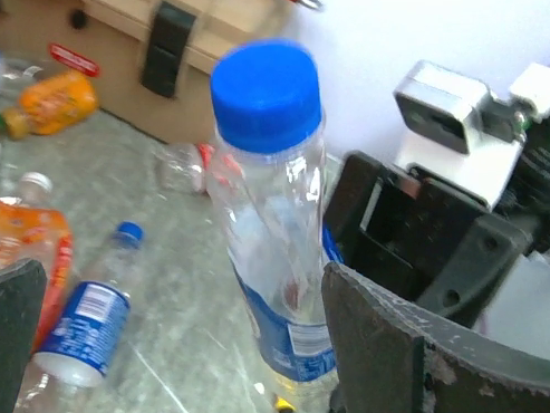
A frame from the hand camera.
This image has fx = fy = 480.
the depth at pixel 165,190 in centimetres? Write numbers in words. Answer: Sixty-two centimetres
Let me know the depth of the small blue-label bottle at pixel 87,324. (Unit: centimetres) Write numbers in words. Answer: Forty centimetres
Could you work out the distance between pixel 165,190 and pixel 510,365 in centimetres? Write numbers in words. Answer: Fifty-seven centimetres
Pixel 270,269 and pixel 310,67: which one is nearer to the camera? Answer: Pixel 310,67
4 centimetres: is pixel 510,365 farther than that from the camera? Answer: Yes
